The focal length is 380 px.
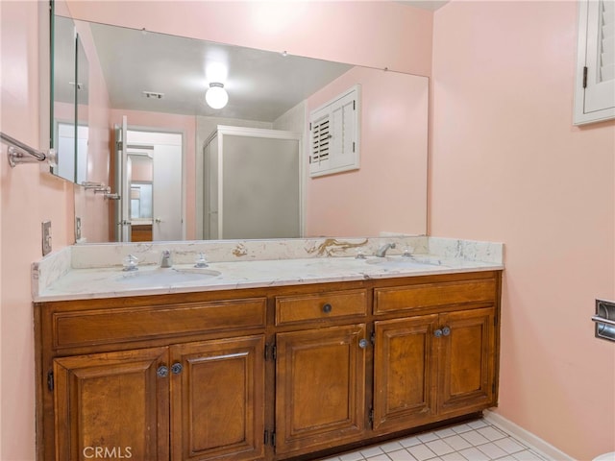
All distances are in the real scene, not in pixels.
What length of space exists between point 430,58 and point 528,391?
196 centimetres

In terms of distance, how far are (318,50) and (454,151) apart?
968 millimetres

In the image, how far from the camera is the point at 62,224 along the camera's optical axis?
1.54 metres

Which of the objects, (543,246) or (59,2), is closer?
(59,2)

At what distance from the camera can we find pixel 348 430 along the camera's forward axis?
5.37ft

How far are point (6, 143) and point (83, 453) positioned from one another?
1025 millimetres

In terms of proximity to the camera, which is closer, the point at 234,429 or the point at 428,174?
the point at 234,429

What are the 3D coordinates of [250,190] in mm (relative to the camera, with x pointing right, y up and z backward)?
(-311, 217, -2072)

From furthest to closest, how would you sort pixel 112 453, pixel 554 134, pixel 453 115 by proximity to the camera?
pixel 453 115 → pixel 554 134 → pixel 112 453

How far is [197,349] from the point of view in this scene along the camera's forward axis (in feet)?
4.53

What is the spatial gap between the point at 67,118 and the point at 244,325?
1022 millimetres

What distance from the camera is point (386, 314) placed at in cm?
170

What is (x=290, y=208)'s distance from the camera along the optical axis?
215cm

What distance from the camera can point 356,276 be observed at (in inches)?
63.9

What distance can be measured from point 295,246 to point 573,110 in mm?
1425

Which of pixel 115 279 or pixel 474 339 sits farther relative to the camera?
pixel 474 339

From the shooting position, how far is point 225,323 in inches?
55.9

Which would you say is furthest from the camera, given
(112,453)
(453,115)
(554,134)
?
(453,115)

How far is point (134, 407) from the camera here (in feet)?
4.31

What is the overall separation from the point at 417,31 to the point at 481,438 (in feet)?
7.54

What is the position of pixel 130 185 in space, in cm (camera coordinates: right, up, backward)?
(-86, 22, -185)

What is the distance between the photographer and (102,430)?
1279 millimetres

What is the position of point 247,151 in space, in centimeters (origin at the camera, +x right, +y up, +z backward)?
(-33, 43, -206)
